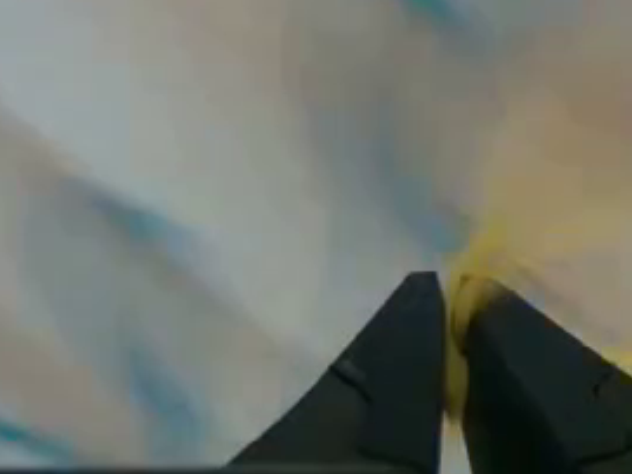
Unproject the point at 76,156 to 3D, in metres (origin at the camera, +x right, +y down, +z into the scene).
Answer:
(-0.052, -0.018, 0.173)

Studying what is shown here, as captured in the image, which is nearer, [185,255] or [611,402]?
[611,402]

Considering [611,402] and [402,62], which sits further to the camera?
[402,62]

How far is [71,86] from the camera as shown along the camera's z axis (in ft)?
0.549

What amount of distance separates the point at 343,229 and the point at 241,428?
0.188 ft

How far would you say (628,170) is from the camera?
130 mm

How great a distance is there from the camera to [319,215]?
15.6 cm

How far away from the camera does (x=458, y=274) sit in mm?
149

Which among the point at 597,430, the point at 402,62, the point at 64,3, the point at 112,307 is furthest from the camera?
the point at 112,307

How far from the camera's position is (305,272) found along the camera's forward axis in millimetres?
162

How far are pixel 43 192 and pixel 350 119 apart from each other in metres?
0.077

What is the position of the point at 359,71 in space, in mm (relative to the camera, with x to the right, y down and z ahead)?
(8, -31, 143)

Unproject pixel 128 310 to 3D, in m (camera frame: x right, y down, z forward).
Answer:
(-0.043, 0.016, 0.183)

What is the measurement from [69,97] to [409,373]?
0.396 feet

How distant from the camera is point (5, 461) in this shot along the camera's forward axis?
8.52 inches

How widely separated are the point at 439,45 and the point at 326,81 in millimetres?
23

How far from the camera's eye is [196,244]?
0.169 metres

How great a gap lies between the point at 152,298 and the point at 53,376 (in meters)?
0.039

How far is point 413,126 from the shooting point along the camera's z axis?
5.60 inches

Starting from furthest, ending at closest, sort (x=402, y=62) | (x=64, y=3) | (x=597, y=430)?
(x=64, y=3)
(x=402, y=62)
(x=597, y=430)

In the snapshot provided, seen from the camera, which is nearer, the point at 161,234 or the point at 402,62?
the point at 402,62

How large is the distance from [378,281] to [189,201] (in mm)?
44

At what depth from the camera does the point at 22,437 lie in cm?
21.0
